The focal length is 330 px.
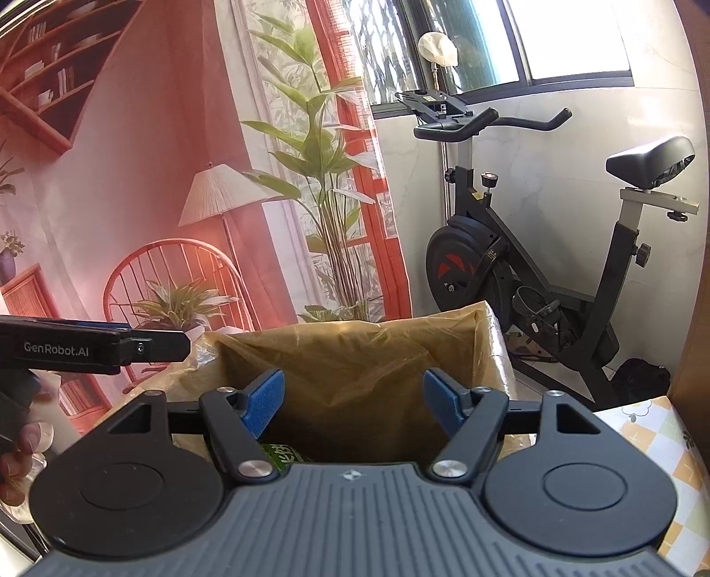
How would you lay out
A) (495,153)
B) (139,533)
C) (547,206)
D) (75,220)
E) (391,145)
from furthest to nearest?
1. (391,145)
2. (495,153)
3. (547,206)
4. (75,220)
5. (139,533)

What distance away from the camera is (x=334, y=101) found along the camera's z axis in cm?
80.4

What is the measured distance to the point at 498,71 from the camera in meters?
1.052

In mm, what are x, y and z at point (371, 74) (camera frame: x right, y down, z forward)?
(85, -1001, 1287)

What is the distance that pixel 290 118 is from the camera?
77.1 centimetres

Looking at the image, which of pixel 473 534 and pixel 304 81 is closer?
pixel 473 534

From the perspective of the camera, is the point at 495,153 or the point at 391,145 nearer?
the point at 495,153

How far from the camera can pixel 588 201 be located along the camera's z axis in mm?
823

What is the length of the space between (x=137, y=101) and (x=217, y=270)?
49.8cm

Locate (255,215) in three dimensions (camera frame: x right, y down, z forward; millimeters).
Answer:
(-249, -193, 805)

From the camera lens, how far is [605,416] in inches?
12.76

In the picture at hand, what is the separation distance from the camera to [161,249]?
0.715m

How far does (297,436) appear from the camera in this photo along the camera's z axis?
1.075 feet

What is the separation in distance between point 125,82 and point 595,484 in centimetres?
96.0

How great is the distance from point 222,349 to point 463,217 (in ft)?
3.039

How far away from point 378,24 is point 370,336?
1.640 metres

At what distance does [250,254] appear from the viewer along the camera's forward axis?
32.55 inches
